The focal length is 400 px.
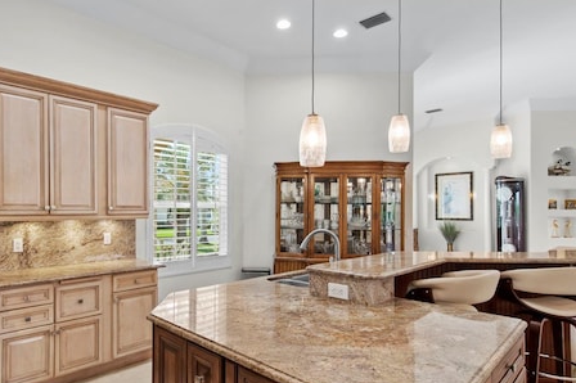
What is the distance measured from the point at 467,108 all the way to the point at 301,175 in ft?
16.0

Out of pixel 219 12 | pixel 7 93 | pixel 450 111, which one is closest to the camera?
pixel 7 93

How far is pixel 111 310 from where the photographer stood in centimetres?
327

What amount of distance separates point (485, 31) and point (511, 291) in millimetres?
3390

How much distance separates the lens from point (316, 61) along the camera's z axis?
558 centimetres

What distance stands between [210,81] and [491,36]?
3.41 m

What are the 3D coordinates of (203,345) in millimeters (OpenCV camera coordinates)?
(-335, 609, 1516)

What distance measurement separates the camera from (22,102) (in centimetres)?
303

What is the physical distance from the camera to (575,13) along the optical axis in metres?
4.81

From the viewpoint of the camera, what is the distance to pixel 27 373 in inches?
108

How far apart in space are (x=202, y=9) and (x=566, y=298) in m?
4.15

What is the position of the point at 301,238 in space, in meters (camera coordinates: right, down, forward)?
(0.15, 0.62, 5.22)

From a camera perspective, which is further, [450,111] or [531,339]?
[450,111]

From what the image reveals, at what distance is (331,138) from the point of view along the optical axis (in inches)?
220

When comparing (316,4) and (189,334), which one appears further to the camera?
(316,4)

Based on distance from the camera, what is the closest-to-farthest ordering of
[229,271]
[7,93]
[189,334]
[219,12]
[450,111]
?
1. [189,334]
2. [7,93]
3. [219,12]
4. [229,271]
5. [450,111]

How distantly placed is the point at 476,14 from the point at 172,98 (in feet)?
11.1

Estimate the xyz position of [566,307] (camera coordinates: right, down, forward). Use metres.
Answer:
(1.92, 0.82, 3.00)

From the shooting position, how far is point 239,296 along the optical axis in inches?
89.6

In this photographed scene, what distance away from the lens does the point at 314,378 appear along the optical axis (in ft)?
3.99

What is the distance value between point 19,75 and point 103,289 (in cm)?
185

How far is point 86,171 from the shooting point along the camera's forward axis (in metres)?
3.42
